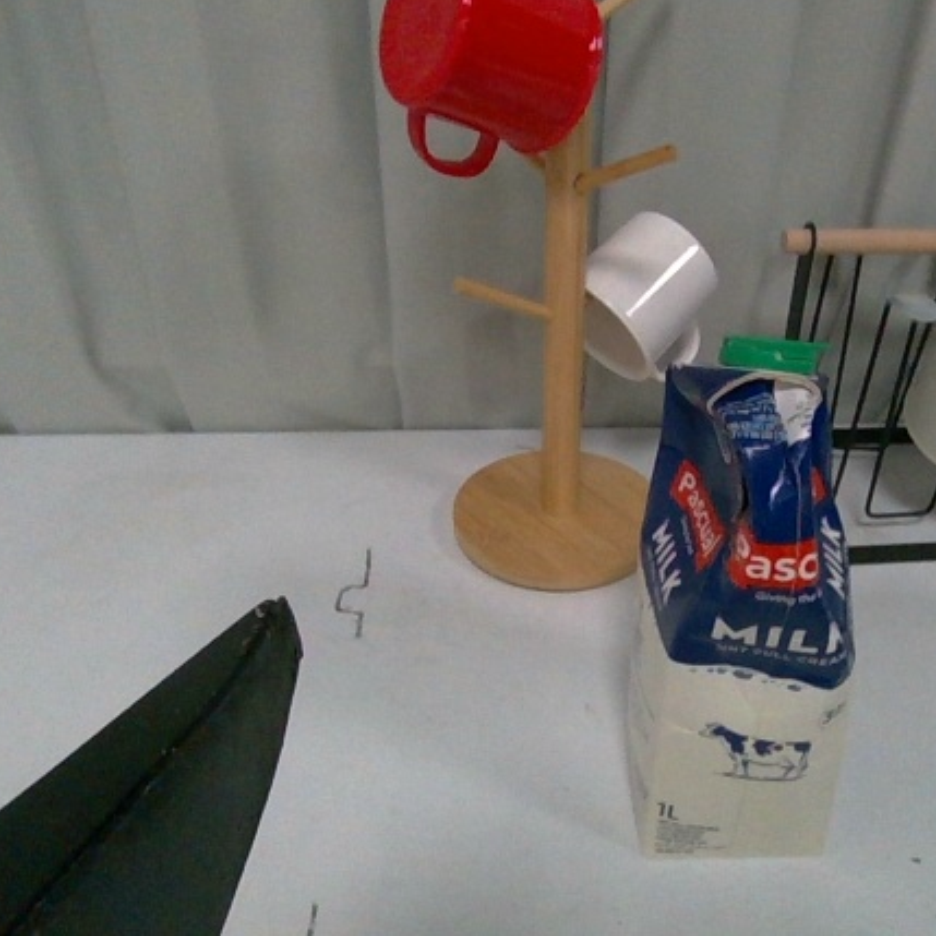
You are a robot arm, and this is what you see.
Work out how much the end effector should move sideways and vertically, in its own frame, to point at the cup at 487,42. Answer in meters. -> Left: 0.04 meters, then up: 0.03 meters.
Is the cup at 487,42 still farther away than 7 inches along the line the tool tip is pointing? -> Yes.
